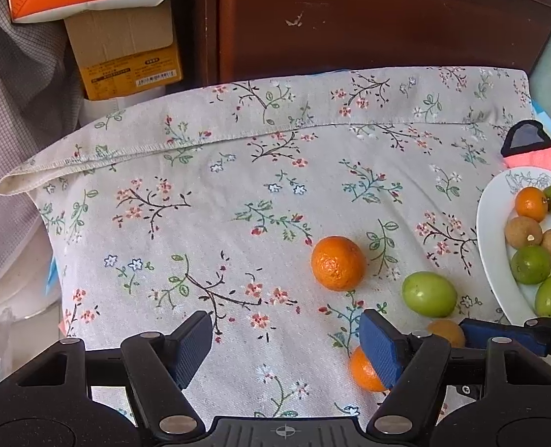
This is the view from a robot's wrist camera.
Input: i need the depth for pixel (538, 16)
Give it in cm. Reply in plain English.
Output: Seen from the camera, pixel (538, 16) lies at a depth of 31.5cm.
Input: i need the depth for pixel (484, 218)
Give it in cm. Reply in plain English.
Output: Seen from the camera, pixel (484, 218) lies at a depth of 24.9cm.
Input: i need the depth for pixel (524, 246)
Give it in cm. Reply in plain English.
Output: Seen from the camera, pixel (524, 246) lies at a depth of 22.4cm.
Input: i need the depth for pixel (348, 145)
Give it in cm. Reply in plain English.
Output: Seen from the camera, pixel (348, 145) lies at a depth of 30.4cm.
